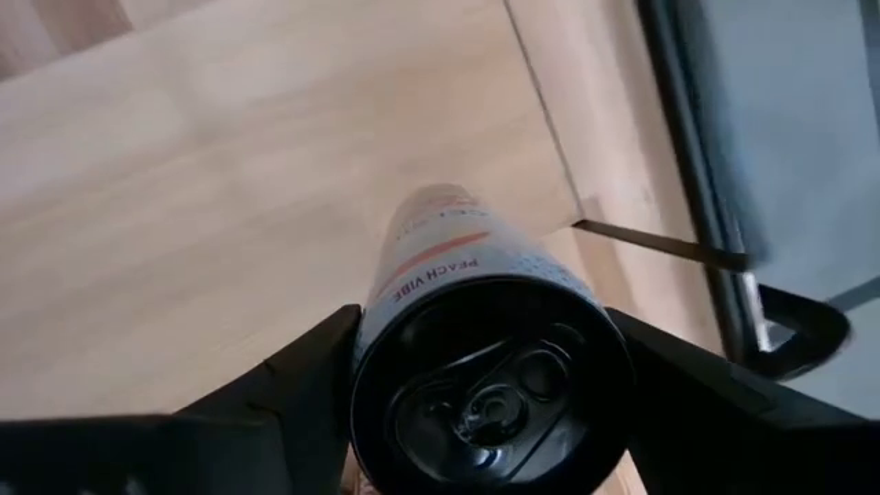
The can at pixel (492, 387) lies at roughly 8 cm from the camera.
